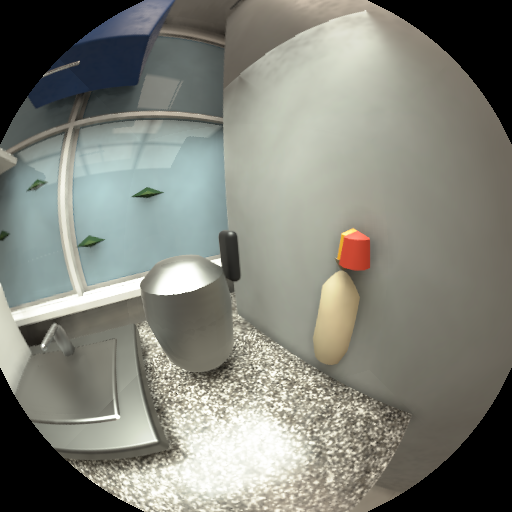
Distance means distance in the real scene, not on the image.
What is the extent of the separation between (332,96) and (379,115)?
0.316ft

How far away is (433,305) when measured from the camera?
13.7cm

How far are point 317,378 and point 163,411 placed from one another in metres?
0.376

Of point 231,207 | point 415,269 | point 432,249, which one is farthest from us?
point 231,207

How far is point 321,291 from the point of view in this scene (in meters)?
0.310

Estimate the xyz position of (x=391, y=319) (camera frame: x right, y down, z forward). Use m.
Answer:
(0.221, 0.104, 0.198)

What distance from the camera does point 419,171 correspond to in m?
0.126

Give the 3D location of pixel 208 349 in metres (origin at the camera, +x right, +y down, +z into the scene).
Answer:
(-0.091, 0.180, 0.280)

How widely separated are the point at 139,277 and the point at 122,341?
323 millimetres

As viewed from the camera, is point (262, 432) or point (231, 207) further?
point (231, 207)

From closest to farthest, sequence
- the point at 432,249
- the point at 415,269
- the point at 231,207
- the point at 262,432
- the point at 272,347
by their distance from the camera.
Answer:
1. the point at 432,249
2. the point at 415,269
3. the point at 262,432
4. the point at 272,347
5. the point at 231,207

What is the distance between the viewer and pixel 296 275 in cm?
35.6

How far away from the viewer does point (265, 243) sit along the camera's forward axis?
416 millimetres

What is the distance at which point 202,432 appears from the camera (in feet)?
0.619

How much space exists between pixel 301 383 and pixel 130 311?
2.368ft

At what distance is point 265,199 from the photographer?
0.382 m

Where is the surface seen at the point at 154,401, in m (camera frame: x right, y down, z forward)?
(-0.241, 0.346, 0.239)

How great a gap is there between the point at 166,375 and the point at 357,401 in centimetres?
47.8

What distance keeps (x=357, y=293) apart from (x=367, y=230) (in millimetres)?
107

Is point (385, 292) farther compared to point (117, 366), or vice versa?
point (117, 366)

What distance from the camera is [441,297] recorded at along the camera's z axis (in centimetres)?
12.7

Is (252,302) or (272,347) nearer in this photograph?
(272,347)

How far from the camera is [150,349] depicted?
0.414 meters
